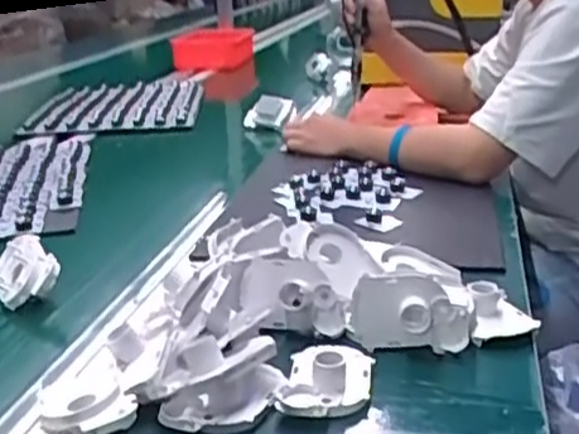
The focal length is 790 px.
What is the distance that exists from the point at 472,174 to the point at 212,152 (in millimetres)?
464

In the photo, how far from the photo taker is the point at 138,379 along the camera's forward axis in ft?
1.996

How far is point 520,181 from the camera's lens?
3.947 ft

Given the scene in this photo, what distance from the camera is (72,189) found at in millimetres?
1105

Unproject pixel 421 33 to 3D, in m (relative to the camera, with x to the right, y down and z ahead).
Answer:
(0.222, -0.308, 1.331)

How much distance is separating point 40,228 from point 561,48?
0.686 metres

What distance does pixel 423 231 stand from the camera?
1010 millimetres

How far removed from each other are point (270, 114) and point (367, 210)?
44.1cm

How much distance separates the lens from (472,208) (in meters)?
1.014

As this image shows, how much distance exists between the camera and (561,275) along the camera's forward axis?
1.202 meters

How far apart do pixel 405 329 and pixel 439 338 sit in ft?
0.100

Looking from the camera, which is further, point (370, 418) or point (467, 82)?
point (467, 82)

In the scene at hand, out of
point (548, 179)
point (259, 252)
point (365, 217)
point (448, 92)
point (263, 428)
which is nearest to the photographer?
point (263, 428)

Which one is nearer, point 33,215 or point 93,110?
point 33,215

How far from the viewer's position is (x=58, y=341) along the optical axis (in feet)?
2.652

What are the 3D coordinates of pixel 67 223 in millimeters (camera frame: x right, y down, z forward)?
(-281, 9, 1006)

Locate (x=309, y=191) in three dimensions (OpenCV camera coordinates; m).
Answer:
(0.027, -0.034, 1.049)

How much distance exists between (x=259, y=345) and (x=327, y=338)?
0.316 feet

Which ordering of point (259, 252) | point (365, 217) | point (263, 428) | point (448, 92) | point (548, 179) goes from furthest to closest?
point (448, 92)
point (548, 179)
point (365, 217)
point (259, 252)
point (263, 428)

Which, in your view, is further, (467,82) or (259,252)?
(467,82)

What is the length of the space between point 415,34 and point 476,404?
84.7 centimetres

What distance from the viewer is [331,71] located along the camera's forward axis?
5.806 ft

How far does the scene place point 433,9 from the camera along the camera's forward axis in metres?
1.376
